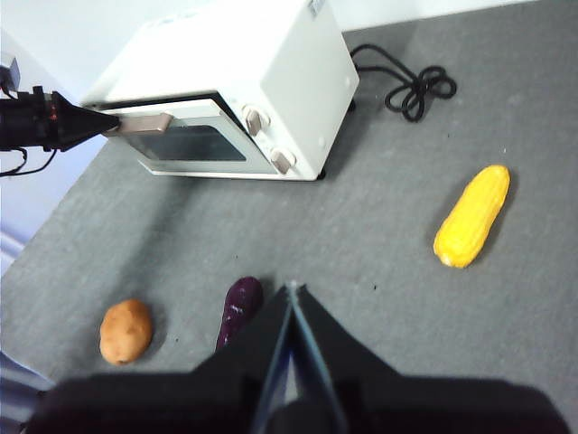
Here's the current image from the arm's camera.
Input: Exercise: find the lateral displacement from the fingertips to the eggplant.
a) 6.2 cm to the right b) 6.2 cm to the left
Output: b) 6.2 cm to the left
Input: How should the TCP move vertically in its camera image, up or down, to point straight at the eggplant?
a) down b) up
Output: a) down
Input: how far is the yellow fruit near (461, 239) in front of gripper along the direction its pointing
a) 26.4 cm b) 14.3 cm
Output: a) 26.4 cm
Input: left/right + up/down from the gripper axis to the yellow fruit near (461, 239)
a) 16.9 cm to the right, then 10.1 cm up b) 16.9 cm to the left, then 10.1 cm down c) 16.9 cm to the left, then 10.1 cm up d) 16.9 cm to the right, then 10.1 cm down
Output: d) 16.9 cm to the right, then 10.1 cm down
